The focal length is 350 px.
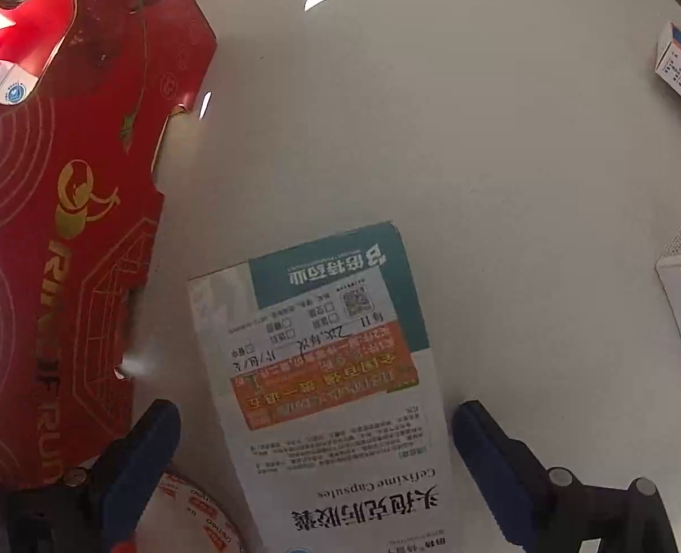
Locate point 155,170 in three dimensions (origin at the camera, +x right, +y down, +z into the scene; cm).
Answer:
(-9.2, -5.6, 15.4)

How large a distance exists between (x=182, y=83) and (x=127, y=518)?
178 mm

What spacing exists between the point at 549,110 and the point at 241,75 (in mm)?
156

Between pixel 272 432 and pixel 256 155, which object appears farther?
pixel 256 155

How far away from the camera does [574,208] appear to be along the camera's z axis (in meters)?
0.131

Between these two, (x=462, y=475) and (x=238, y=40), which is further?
(x=238, y=40)

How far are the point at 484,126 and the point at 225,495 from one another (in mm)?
211

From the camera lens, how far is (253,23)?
161mm

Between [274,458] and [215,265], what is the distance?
85 mm

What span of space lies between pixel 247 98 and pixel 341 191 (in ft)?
0.232

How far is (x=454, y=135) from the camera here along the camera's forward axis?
0.459ft

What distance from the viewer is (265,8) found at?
16.3 centimetres

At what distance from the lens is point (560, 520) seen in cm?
5.2

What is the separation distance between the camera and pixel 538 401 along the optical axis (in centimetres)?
12.4

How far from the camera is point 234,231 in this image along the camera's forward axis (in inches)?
5.75

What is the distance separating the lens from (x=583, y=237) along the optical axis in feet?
0.423

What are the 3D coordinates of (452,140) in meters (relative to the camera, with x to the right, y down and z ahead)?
(0.050, -0.060, 0.140)

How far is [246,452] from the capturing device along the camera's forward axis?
0.347ft

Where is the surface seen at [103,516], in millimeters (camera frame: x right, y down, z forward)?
(-50, 50, 48)

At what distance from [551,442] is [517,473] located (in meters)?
0.074

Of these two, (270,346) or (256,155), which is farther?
(256,155)
